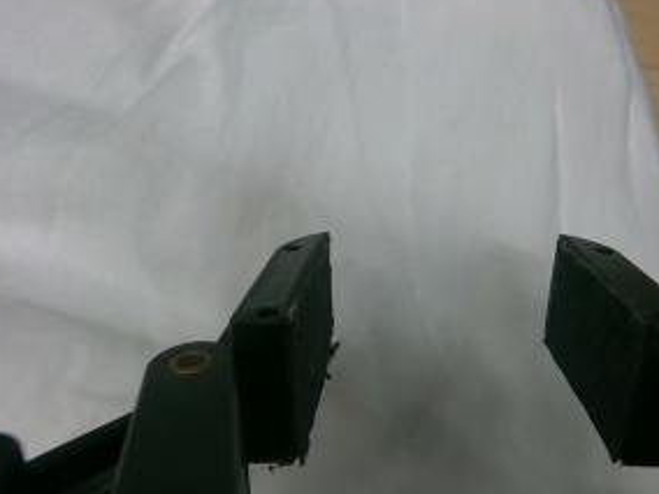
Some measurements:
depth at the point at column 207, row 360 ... 71 mm
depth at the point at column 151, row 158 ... 166 mm
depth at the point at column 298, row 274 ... 86 mm
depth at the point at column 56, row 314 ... 145 mm
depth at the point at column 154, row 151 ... 167 mm
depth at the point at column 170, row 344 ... 137 mm
